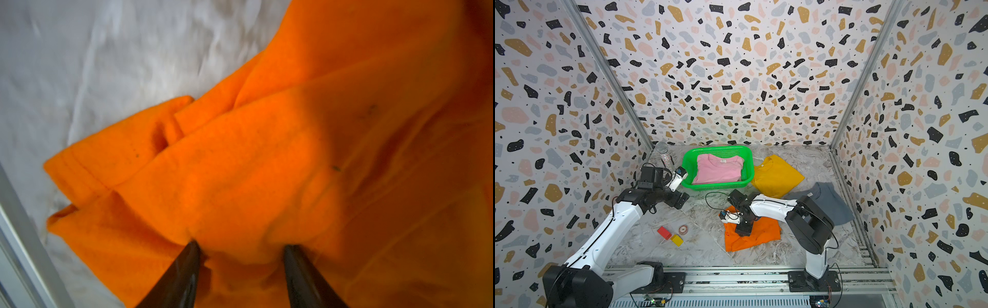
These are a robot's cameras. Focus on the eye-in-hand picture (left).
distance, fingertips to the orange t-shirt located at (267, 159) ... 52mm
